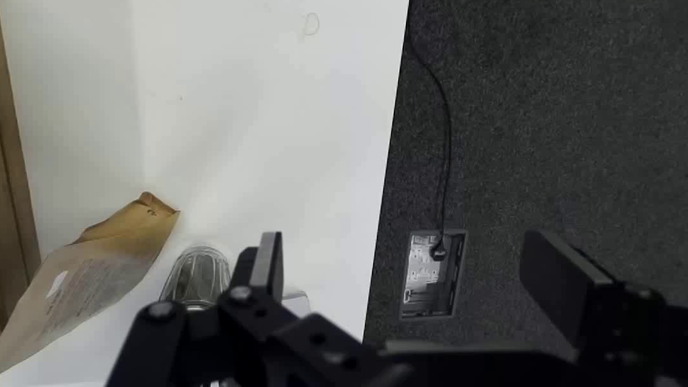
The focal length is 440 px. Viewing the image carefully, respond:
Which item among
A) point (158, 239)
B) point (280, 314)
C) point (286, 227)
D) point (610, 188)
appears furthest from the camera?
point (610, 188)

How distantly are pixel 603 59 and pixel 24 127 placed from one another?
1518 mm

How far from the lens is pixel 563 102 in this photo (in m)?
1.414

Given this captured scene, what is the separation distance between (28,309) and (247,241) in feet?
0.786

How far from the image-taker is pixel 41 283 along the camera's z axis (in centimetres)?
29.9

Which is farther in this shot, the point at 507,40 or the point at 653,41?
the point at 653,41

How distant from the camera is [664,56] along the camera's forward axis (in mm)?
1451

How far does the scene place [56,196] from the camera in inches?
17.45

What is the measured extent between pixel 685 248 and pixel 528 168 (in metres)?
0.794

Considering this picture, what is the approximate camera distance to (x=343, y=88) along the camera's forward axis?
47.9 cm

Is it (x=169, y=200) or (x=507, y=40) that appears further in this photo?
(x=507, y=40)

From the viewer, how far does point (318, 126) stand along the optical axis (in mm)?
487

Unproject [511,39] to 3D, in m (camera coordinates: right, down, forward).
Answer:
(0.484, -0.447, 1.308)

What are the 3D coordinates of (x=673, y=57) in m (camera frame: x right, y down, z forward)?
(1.035, -0.430, 1.461)

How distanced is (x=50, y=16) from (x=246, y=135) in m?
0.212

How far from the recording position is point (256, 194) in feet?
1.624

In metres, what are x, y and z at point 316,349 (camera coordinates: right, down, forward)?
(-0.006, 0.031, 0.086)

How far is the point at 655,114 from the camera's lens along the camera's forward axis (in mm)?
1512

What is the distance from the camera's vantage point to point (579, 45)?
1364 millimetres

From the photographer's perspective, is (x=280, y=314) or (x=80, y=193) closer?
(x=280, y=314)

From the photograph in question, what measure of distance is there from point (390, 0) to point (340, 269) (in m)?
0.315

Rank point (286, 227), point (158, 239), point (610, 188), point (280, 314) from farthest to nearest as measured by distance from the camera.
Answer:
point (610, 188), point (286, 227), point (158, 239), point (280, 314)

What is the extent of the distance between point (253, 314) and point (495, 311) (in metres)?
1.674
